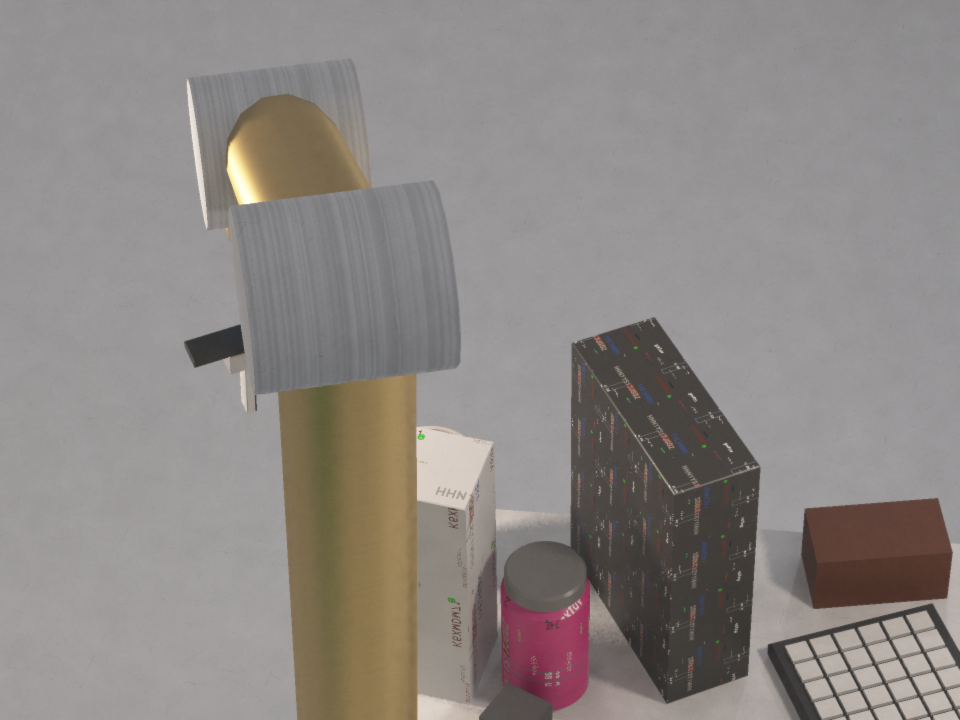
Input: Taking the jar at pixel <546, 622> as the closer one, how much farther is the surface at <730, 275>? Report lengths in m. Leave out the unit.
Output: 1.62
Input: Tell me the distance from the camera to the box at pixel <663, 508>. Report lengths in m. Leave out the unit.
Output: 2.27
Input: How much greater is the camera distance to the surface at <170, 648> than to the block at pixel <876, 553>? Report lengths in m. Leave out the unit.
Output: 1.09
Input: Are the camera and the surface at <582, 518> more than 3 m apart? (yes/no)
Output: No.
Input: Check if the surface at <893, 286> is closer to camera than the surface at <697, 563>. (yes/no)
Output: No.
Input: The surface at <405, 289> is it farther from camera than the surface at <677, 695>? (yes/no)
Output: No.
